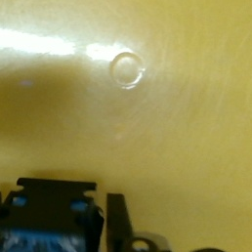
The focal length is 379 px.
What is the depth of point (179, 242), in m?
0.183
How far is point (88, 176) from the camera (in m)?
0.176
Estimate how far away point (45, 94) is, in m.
0.173
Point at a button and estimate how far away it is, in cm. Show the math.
Pixel: (127, 70)
Edges: (115, 57), (139, 81)
Size in pixels = √((139 − 115)² + (81 − 57)²) = 34 px
True size ≈ 1.6 cm
Depth = focal length × true size ÷ size in pixels = 379 × 1.6 ÷ 34 = 17.8 cm
